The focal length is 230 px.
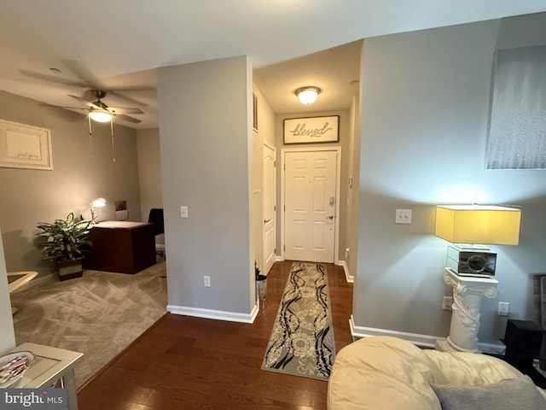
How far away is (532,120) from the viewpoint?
1.74 metres

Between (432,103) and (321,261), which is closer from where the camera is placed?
(432,103)

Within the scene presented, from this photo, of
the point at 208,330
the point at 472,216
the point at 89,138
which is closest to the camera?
the point at 472,216

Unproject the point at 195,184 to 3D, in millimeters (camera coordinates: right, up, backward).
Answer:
(-819, 213, -2398)

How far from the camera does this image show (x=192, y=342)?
2.10 meters

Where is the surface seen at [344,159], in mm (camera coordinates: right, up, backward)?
(1226, 786, -3893)

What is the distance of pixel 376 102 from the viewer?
198 cm

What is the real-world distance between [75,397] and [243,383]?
101 centimetres

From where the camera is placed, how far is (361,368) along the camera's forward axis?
0.96 meters

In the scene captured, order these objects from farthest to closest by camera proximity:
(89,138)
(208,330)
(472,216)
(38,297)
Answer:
(89,138) > (38,297) > (208,330) > (472,216)

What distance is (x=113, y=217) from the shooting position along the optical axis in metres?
4.58

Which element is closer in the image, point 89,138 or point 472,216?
point 472,216

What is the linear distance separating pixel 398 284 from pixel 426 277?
0.23 meters

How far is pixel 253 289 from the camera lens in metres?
2.52

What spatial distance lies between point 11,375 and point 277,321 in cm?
196

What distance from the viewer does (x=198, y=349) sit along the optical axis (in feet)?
6.60

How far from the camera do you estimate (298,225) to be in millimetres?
4191

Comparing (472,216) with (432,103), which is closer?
(472,216)

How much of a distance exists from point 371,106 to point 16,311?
171 inches

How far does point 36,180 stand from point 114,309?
2339 millimetres

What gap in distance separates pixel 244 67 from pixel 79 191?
12.2 ft

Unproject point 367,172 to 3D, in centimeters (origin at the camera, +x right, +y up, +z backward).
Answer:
(86, 30, -205)

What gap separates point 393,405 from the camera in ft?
2.44
